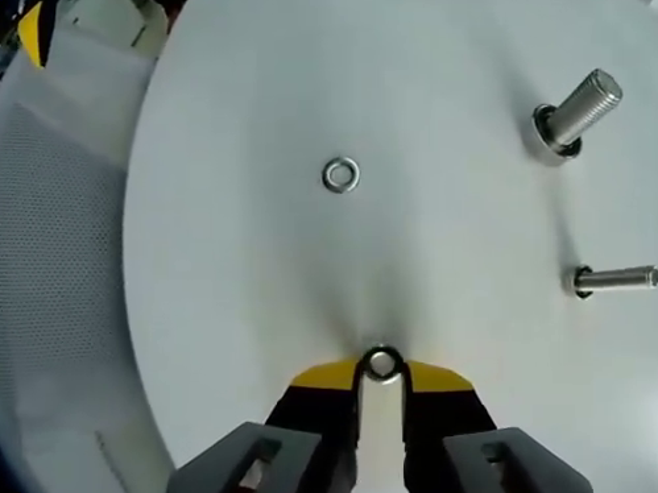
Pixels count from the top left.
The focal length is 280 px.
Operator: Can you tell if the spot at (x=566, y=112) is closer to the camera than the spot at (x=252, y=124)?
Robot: Yes
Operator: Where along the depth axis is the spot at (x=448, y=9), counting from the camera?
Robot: Roughly 145 millimetres.
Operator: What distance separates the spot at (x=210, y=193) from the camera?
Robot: About 148 millimetres.
